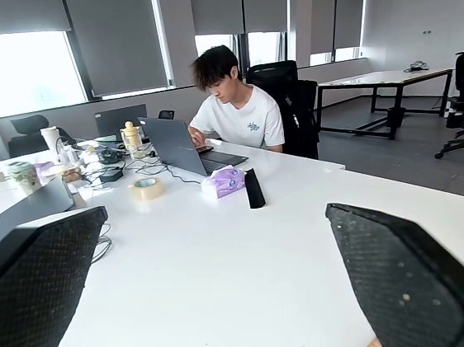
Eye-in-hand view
[INFO] the tape roll z-depth: 83.4 centimeters
[INFO] the tape roll width, estimated: 10.6 centimeters
